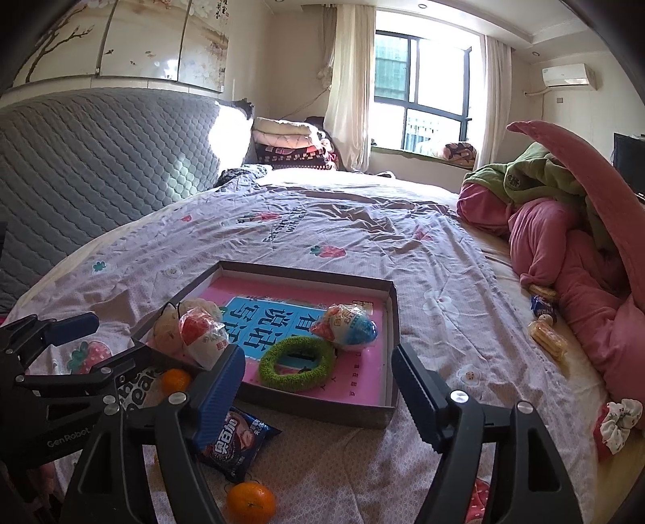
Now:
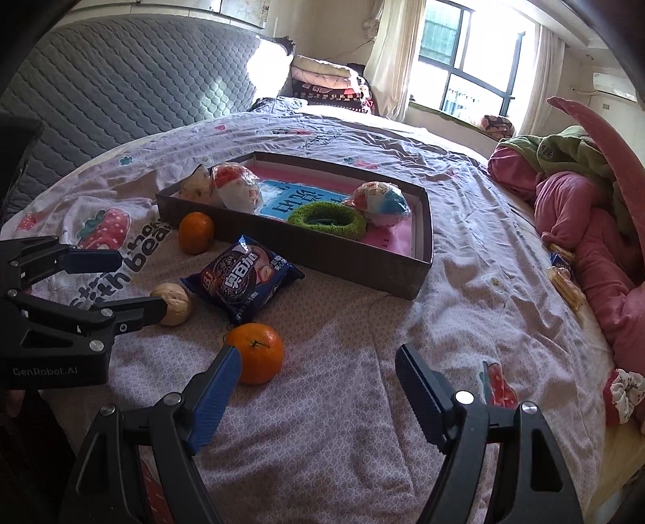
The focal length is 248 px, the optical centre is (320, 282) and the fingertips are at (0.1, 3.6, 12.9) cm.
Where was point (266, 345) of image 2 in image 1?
[260, 506]
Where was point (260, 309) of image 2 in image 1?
[249, 462]
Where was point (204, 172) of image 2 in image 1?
[173, 312]
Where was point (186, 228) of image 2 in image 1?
[167, 387]
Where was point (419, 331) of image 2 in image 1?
[388, 469]
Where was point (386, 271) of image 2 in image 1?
[356, 415]
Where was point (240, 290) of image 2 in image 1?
[228, 455]
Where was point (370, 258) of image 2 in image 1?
[340, 409]
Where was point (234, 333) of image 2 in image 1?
[232, 495]
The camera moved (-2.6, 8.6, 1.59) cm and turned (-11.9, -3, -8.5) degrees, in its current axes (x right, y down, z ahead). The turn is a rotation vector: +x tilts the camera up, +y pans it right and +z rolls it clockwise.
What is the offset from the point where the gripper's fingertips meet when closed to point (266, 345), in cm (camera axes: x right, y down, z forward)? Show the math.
In image 1: (260, 506)
Lens distortion: too large to triangulate
Depth ~ 13.3 cm
Right of the camera ~ -3.0 cm
Down from the camera ~ 3.5 cm
From the fingertips = (right, down, depth) - fingertips = (-3.0, 3.5, 13.3) - (0.1, 3.6, 12.9) = (-3.1, -0.1, 0.4) cm
Between the fingers? maybe
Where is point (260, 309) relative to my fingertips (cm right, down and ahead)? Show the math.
In image 1: (249, 462)
Lens distortion: too large to triangulate
Depth ~ 17.7 cm
Right of the camera = (x - centre x) * depth / focal length = (260 - 320) * 17.7 / 248 = -4.3 cm
Down from the camera = (y - centre y) * depth / focal length = (309 - 282) * 17.7 / 248 = 1.9 cm
From the fingertips = (right, down, depth) - fingertips = (-4.3, 1.9, 17.7) - (0.1, 3.6, 12.9) = (-4.4, -1.7, 4.8) cm
Between the fingers? no
